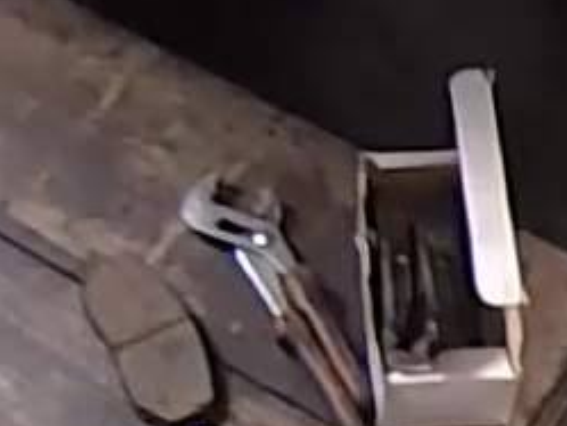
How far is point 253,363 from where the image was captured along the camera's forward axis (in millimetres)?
967

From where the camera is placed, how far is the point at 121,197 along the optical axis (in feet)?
3.380

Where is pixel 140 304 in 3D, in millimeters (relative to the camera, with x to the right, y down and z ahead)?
(-89, 57, 978)

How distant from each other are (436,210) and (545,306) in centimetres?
9.2

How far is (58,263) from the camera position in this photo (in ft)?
3.267

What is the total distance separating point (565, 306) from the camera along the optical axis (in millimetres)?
960

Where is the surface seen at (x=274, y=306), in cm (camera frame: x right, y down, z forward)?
(-0.6, 5.9, 98.1)

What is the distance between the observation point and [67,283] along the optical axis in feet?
3.231

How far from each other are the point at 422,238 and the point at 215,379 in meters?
0.153

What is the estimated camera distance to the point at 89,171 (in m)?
1.044

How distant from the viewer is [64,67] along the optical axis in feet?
3.576

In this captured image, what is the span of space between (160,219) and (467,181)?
23.7 centimetres

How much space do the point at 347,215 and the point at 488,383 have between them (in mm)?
176

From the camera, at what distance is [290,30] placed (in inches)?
60.66

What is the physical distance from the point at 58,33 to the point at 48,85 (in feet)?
0.143

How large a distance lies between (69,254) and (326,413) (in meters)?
0.200

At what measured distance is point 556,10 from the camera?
1.518 meters

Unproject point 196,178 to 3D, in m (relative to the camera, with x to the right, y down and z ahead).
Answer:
(-0.057, -0.023, 1.038)
